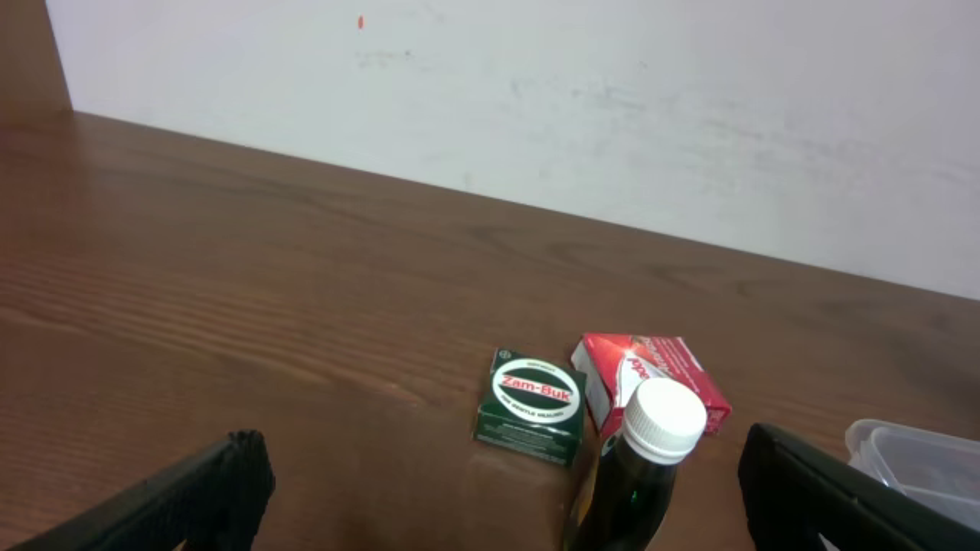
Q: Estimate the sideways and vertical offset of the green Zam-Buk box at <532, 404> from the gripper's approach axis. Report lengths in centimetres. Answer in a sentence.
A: Aligning the claw with the green Zam-Buk box at <532, 404> in gripper coordinates takes 2.4 centimetres right and 12.7 centimetres down.
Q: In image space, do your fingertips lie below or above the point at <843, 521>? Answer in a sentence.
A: In the frame, the fingertips are above the point at <843, 521>.
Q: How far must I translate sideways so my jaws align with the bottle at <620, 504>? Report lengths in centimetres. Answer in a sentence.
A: The off-center distance of the bottle at <620, 504> from the gripper centerline is 5.3 centimetres right.
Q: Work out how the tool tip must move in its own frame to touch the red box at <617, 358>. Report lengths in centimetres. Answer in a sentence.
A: The TCP reaches the red box at <617, 358> after a tool-frame translation of 8.4 centimetres right, 12.5 centimetres down and 20.6 centimetres forward.
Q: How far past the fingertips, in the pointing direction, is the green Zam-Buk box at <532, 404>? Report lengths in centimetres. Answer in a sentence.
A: For the fingertips to be even with the green Zam-Buk box at <532, 404>, the arm must advance 16.3 centimetres.
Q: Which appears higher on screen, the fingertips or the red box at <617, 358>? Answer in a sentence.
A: The red box at <617, 358> is higher in the photo.
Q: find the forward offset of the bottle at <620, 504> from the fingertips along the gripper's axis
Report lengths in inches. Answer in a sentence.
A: Looking down the gripper's axis, the fingertips are behind the bottle at <620, 504> by 2.8 inches.
